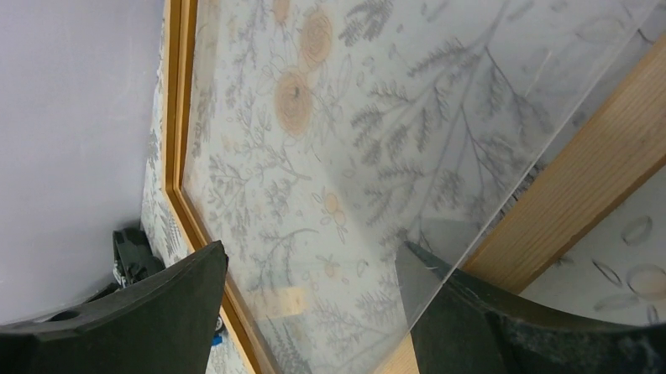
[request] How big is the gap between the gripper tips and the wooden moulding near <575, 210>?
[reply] 3.6 inches.
